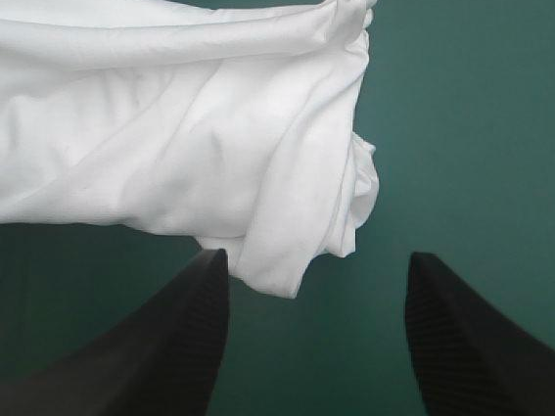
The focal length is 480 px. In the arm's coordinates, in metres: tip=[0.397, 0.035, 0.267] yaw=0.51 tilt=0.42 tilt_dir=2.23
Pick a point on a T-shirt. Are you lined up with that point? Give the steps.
T-shirt: at (216, 132)
Where the gripper would land: (329, 235)
Offset right in the picture ≈ -0.059 m
Offset up in the picture ≈ 0.052 m
Picture right, in the arm's axes = (cos(yaw), sin(yaw)) = (cos(0.51), sin(0.51)) = (0.873, 0.488)
Picture up, in the arm's axes = (-sin(yaw), cos(yaw)) = (-0.488, 0.873)
Move = offset right × picture right + offset up × picture up = -0.059 × (0.873, 0.488) + 0.052 × (-0.488, 0.873) = (-0.077, 0.017) m
Target = tip + move = (0.397, 0.035) + (-0.077, 0.017) = (0.320, 0.052) m
Distance to move = √((-0.077)² + 0.017²) = 0.079 m
Lined up (within 0.02 m)? 0.079 ≥ 0.02, so no
